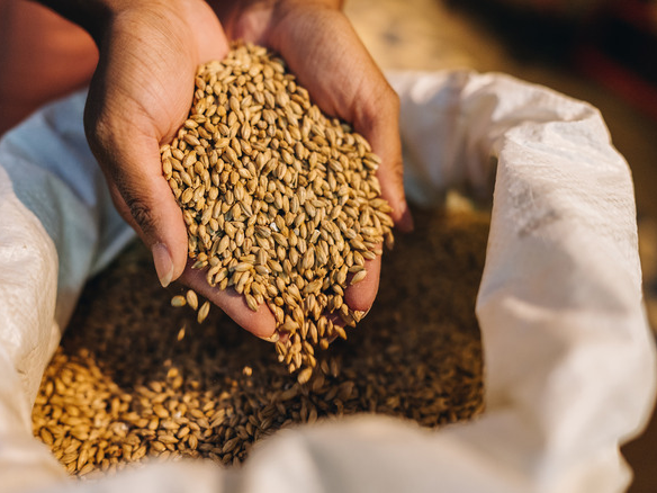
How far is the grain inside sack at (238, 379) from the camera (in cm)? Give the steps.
Edges: (37, 394), (481, 342)
True size ≈ 24.6 cm
Size in pixels = √((481 - 37)² + (394 - 342)²) = 447 px
Focal length ≈ 1050 px
Distance from the camera = focal length · true size / size in pixels = 1050 · 24.6 / 447 = 57.8 cm
